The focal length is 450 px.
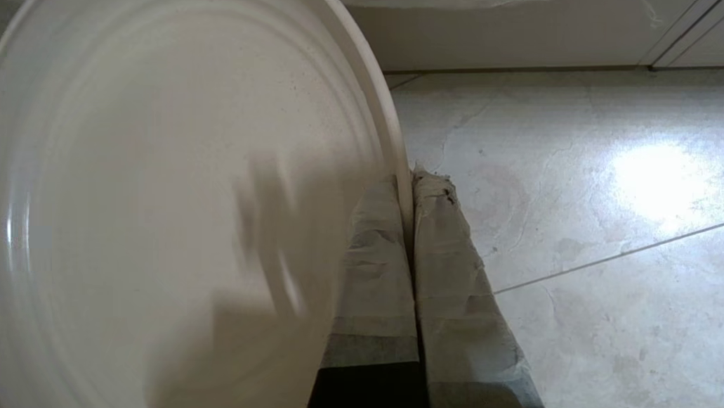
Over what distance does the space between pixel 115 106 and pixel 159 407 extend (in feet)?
0.403

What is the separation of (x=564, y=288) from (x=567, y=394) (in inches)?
5.70

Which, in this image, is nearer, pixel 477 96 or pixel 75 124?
pixel 75 124

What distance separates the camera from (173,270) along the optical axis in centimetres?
18.5

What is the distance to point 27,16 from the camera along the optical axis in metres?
0.164

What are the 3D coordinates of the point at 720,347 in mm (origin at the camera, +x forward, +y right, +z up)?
(543, 444, -178)

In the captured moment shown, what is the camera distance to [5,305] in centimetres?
18.3

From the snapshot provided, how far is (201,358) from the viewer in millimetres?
179

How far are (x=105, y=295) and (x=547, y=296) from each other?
0.558 m

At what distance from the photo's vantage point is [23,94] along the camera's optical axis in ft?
0.595

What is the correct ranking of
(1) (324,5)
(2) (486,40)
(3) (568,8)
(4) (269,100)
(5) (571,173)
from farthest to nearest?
(5) (571,173), (2) (486,40), (3) (568,8), (4) (269,100), (1) (324,5)

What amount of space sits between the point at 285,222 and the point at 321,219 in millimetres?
16

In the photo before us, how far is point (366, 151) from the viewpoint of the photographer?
5.75 inches

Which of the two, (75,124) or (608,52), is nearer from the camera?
(75,124)

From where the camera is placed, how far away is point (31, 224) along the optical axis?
0.193m

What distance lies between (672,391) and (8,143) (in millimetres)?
707

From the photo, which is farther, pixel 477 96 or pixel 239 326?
pixel 477 96

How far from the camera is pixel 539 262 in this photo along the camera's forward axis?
2.005 ft

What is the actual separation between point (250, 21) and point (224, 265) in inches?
3.60

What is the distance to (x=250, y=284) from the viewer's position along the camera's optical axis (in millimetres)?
175

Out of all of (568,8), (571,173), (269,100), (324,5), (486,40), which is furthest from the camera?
(571,173)

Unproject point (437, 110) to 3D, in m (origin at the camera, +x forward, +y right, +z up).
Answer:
(0.653, 0.109, 0.135)

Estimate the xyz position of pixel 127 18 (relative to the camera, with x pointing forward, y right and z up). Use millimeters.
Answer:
(173, -89, 70)
